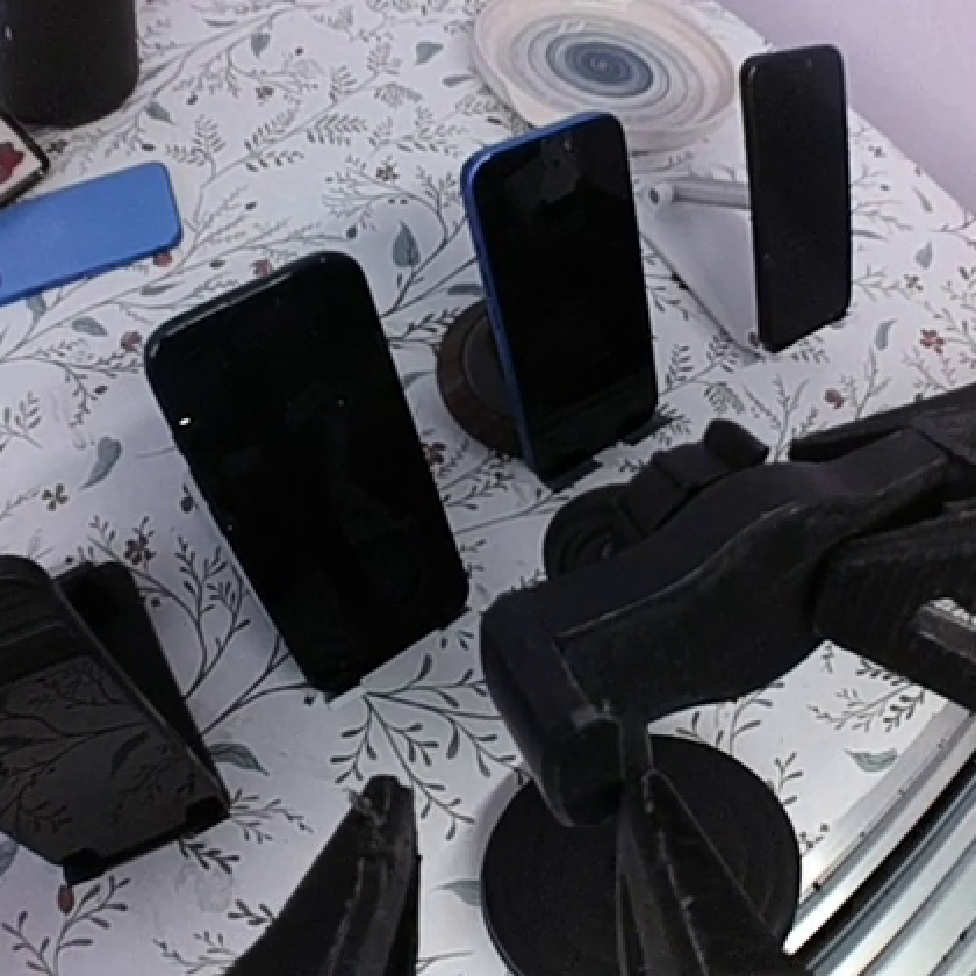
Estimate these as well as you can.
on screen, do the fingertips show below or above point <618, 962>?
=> above
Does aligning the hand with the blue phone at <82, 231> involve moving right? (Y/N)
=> N
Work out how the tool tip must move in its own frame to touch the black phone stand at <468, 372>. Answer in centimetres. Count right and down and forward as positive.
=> [-2.3, 5.6, 27.5]
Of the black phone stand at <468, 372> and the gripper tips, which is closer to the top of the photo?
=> the black phone stand at <468, 372>
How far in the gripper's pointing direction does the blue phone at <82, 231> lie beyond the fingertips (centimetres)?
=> 32.4
